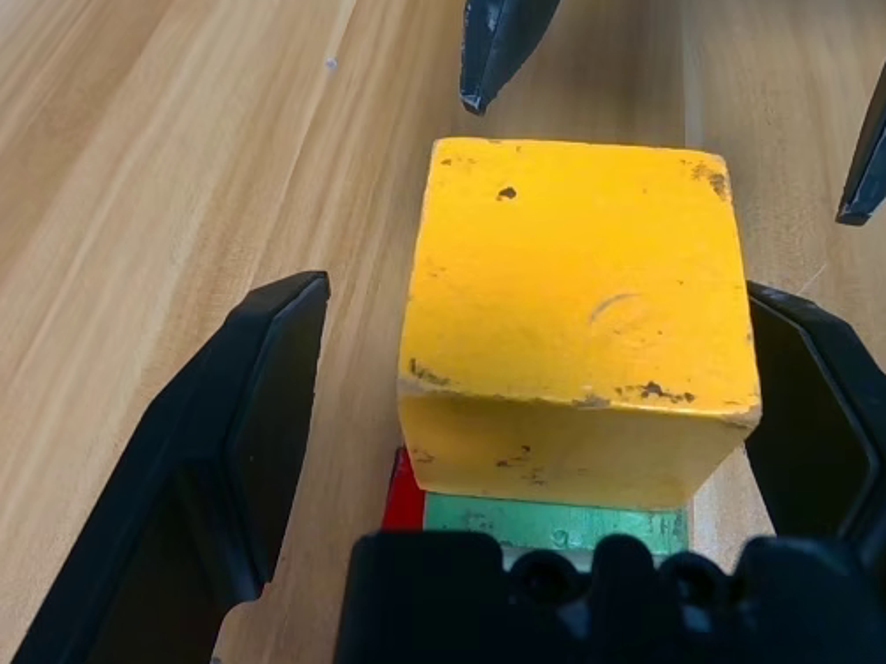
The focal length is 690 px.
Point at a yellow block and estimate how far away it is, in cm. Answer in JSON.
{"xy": [575, 314], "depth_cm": 8.3}
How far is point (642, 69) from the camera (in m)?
0.276
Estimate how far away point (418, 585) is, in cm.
5.8
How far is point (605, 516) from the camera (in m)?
0.106
